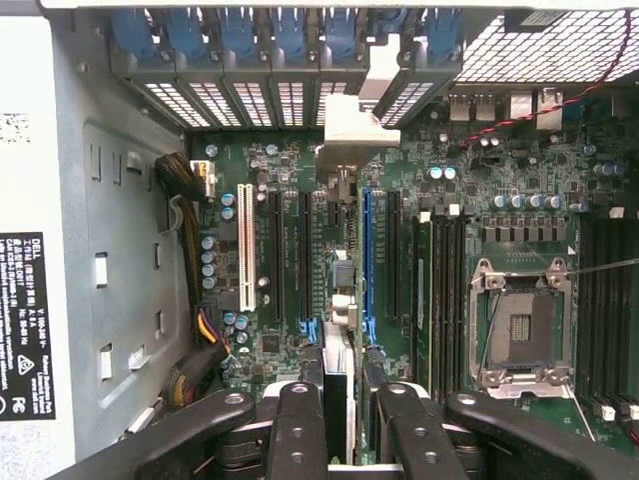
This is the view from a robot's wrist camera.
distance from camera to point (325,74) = 17.2 cm
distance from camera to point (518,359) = 28.7 cm
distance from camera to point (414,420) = 9.1 cm
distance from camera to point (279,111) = 22.8 cm
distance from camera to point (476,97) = 26.1 cm
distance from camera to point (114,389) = 16.6 cm
